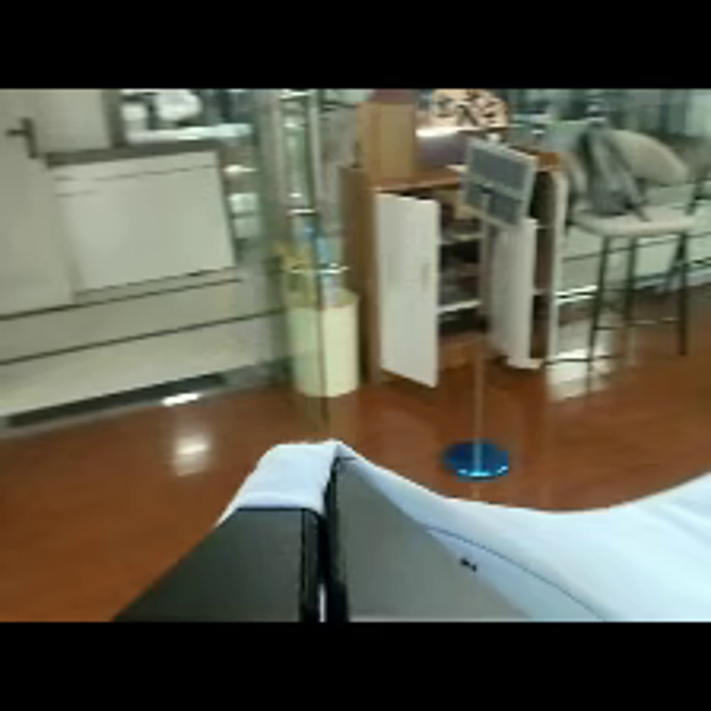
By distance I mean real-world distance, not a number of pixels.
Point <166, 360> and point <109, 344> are 0.6 feet apart.
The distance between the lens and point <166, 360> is 8.0 feet.
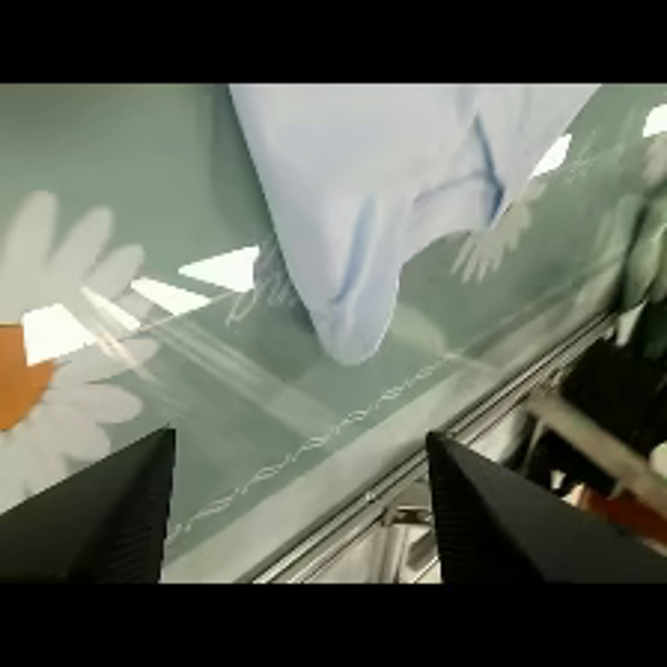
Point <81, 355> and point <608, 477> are 1.7 feet apart.
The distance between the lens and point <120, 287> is 0.8 feet.
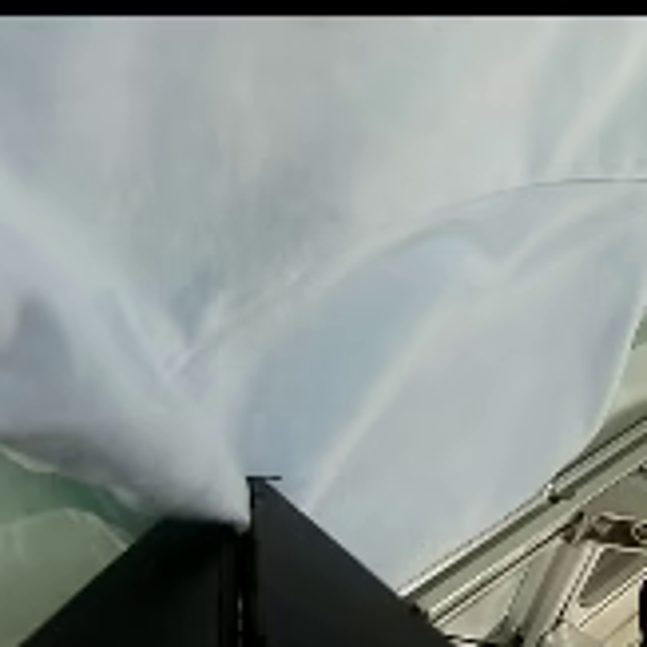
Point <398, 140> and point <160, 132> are 0.2 feet apart.
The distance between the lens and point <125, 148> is 0.5 feet.
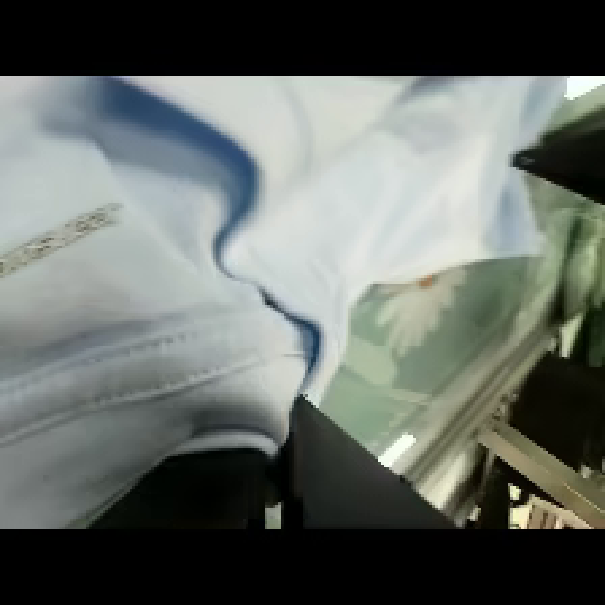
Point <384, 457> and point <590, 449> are 0.8 feet apart.
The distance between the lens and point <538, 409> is 1.9 feet.
